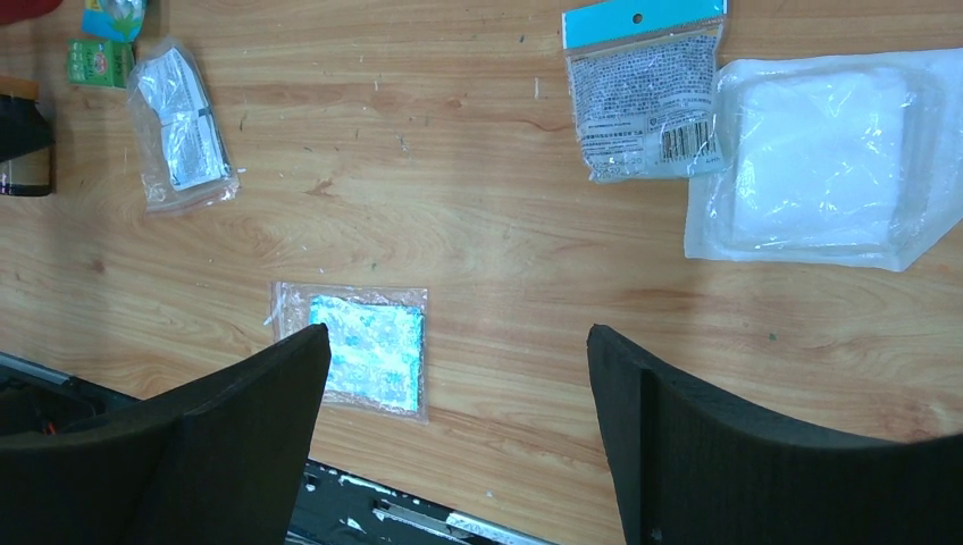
Question: Report fingertip-to-green box @ [98, 57] range. Report lengths in cm. Roughly is fine.
Answer: 41 centimetres

Question: Can you tell me the distance from the gripper's fingers to the plastic bag @ [189, 176] in cm? Roughly is fine.
Answer: 32 centimetres

